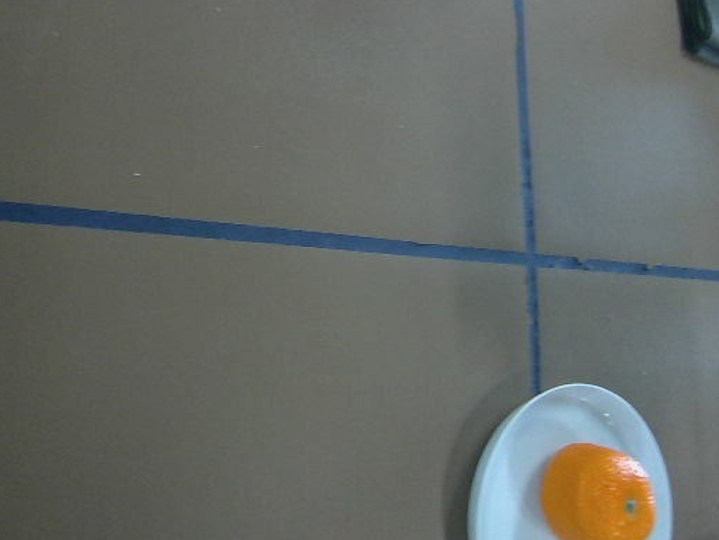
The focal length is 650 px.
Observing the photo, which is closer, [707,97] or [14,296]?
[14,296]

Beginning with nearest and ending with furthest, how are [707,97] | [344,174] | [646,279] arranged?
[344,174], [646,279], [707,97]

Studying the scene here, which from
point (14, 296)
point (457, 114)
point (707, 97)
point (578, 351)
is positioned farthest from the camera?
point (707, 97)

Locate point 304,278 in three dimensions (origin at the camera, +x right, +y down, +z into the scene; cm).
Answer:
(-3.3, 0.5, 39.5)

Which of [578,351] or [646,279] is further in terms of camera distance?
[646,279]

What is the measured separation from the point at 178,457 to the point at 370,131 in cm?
23.1

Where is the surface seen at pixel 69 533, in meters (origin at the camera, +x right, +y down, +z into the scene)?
(-0.143, 0.130, 0.323)

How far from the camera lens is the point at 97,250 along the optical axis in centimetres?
33.9

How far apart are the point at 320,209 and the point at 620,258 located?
27.0cm

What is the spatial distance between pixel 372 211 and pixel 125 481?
213 millimetres

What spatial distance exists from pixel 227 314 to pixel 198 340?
2.2 centimetres

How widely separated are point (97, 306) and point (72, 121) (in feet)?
0.322

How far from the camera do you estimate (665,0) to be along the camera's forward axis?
23.20 inches

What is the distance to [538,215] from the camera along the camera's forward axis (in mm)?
492

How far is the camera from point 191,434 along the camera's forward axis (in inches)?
13.98

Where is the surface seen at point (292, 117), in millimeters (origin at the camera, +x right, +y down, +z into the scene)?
(-42, -95, 400)

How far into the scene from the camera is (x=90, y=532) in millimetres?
328

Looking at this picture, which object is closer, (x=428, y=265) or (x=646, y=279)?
(x=428, y=265)

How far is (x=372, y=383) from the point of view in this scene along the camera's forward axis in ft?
1.350

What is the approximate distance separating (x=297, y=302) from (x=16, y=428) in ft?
0.527

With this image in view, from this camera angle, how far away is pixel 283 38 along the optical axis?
401mm

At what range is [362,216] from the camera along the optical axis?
1.370ft

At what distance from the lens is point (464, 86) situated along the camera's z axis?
1.534 ft
